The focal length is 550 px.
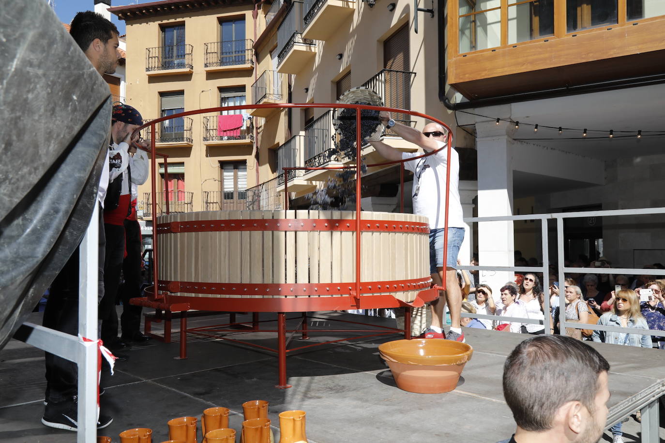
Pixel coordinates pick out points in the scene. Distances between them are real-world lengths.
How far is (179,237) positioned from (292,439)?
199 cm

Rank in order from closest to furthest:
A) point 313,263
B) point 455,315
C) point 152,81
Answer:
point 313,263 → point 455,315 → point 152,81

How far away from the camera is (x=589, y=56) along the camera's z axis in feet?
30.7

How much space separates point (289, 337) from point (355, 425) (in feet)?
9.34

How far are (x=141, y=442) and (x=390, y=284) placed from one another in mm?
2056

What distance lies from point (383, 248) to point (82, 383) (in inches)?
98.0

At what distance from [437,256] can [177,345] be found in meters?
2.53

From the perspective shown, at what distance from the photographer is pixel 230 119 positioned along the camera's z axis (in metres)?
29.4

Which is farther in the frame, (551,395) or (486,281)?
(486,281)

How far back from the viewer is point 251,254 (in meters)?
3.67

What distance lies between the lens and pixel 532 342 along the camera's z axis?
185cm

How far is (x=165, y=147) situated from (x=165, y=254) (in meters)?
27.4

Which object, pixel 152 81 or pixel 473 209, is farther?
pixel 152 81

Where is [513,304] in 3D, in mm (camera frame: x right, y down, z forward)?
(2722, 1250, 8289)

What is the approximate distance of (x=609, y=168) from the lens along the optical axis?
50.8 ft

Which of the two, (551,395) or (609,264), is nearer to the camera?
(551,395)

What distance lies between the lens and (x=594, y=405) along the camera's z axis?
5.79ft

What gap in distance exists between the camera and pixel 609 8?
9.41m

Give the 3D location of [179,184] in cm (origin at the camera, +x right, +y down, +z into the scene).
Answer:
(-831, -204, 2995)

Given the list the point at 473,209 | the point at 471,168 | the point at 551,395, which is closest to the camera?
the point at 551,395

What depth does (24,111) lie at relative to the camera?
138cm

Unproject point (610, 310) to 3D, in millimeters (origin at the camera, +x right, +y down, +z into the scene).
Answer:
(3972, 1269, 7863)

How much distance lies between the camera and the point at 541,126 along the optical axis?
38.2 ft
